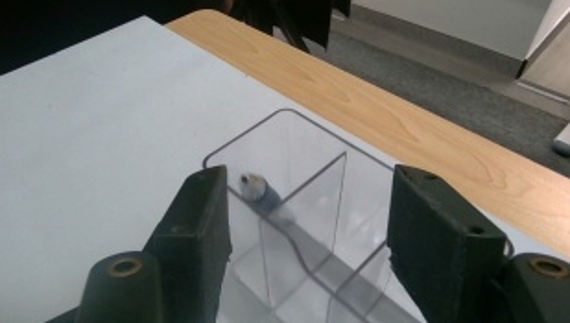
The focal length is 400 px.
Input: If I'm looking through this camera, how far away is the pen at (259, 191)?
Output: 0.151 meters
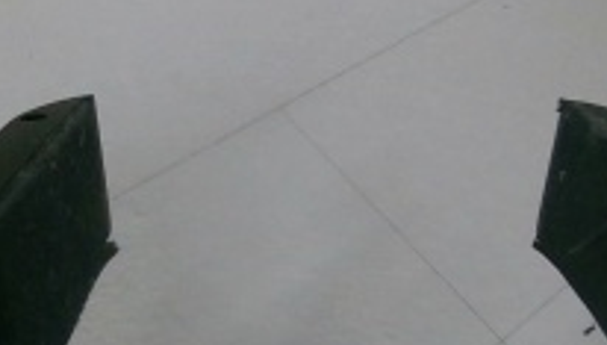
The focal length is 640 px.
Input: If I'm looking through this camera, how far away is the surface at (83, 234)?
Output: 0.100 meters
